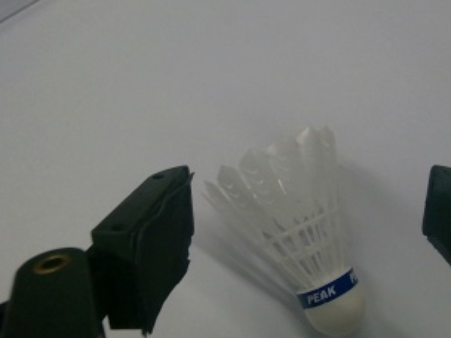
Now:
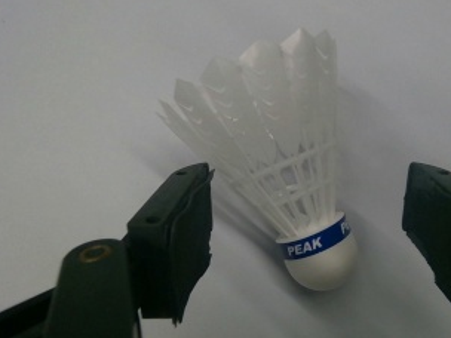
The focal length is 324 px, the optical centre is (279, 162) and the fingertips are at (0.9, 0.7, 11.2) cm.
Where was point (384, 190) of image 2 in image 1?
[384, 248]
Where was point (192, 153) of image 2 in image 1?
[227, 230]
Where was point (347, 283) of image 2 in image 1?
[359, 331]
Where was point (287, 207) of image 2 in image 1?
[303, 264]
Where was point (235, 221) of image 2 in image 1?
[258, 281]
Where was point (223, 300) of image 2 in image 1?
out of view
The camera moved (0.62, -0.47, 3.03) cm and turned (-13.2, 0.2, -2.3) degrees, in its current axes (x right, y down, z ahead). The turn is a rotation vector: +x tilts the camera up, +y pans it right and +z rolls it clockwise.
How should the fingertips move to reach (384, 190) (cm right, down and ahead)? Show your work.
Same point in image 1: (384, 248)
Lens distortion: small
Without the rotation = (384, 248) rotated by (13.2, -0.2, 2.3) degrees = (377, 175)
Parallax in y = 175 − 190 = -15 px
Pixels from centre = 175 − 162 = 13 px
Depth = (focal length × move down − pixels from centre × move ahead) ÷ parallax = (324 × (-0.47) − 13 × 3.03) ÷ (-15) = (-152.28 − 39.39) ÷ (-15) = -191.67 ÷ (-15) = 12.8 cm
Right of the camera = (x − centre x) × depth ÷ focal length = (384 − 279) × 12.8 ÷ 324 = 4.1 cm
Down from the camera = (y − centre y) × depth ÷ focal length = (190 − 162) × 12.8 ÷ 324 = 1.1 cm
From the fingertips = (right, down, depth) − fingertips = (4.1, 1.1, 12.8) − (0.9, 0.7, 11.2) = (3.2, 0.4, 1.6) cm
Between the fingers? maybe
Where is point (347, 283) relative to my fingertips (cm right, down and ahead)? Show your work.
Same point in image 1: (359, 331)
Lens distortion: small
Without the rotation = (359, 331) rotated by (13.2, -0.2, 2.3) degrees = (346, 247)
Parallax in y = 247 − 283 = -36 px
Pixels from centre = 247 − 162 = 85 px
Depth = (focal length × move down − pixels from centre × move ahead) ÷ parallax = (324 × (-0.47) − 85 × 3.03) ÷ (-36) = (-152.28 − 257.55) ÷ (-36) = -409.83 ÷ (-36) = 11.4 cm
Right of the camera = (x − centre x) × depth ÷ focal length = (347 − 279) × 11.4 ÷ 324 = 2.4 cm
Down from the camera = (y − centre y) × depth ÷ focal length = (283 − 162) × 11.4 ÷ 324 = 4.3 cm
From the fingertips = (right, down, depth) − fingertips = (2.4, 4.3, 11.4) − (0.9, 0.7, 11.2) = (1.5, 3.6, 0.2) cm
Between the fingers? no
